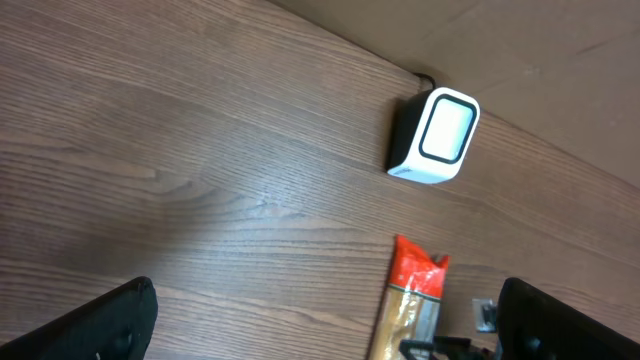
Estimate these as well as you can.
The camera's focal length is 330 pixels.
Let me know whether point (316, 330) is farther from the camera than 20 centimetres.
yep
Which one is closer to the lens, point (292, 195) or point (467, 213), in this image?
Point (292, 195).
distance from camera to point (241, 106)?
The camera is 40.9 centimetres from point (241, 106).
Which is farther from the spot the photo was taken from, point (385, 48) or point (69, 245)?
I'd go with point (385, 48).
How much is the distance from point (316, 330) to point (467, 213)?
It comes to 30.9 centimetres.
How far do you reckon point (292, 195) is from point (241, 106)?
13.1 centimetres or so.
I'm wondering how far point (385, 48) is from point (69, 245).
About 46.1 centimetres.
